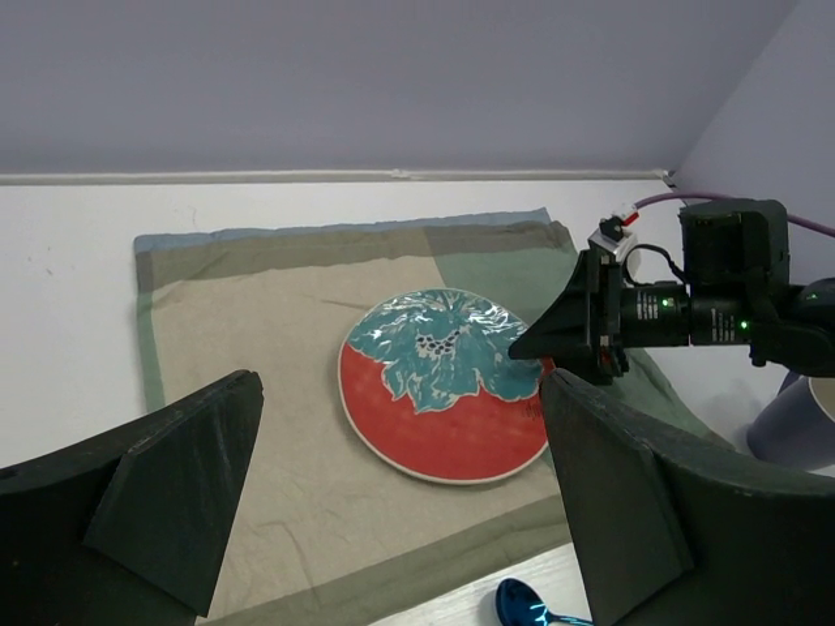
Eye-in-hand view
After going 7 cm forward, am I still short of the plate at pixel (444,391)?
Yes
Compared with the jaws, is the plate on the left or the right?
right
